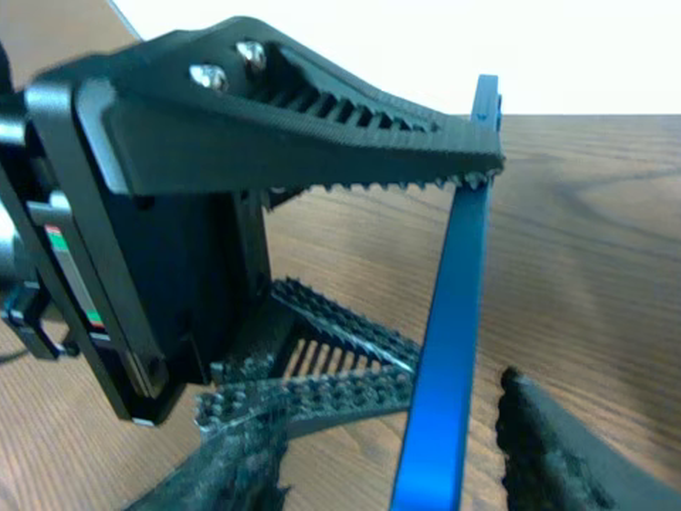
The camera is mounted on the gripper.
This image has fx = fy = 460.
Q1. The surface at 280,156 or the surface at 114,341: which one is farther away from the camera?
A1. The surface at 114,341

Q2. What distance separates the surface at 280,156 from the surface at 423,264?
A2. 302 mm

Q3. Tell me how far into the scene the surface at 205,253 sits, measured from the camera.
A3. 134 mm

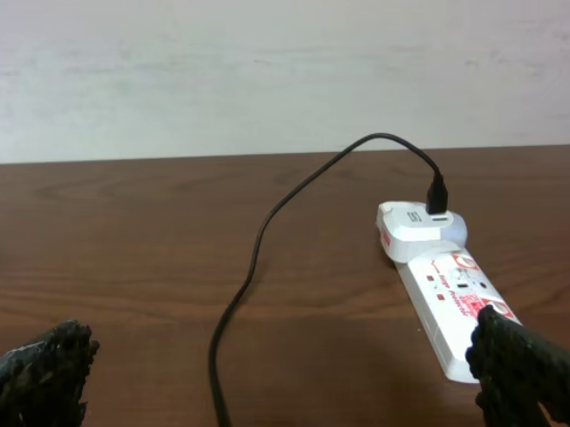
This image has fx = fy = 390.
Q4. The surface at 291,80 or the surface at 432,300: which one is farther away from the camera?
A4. The surface at 291,80

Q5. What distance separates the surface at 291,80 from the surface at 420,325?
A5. 390 mm

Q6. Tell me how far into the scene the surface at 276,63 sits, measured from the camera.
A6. 546 mm

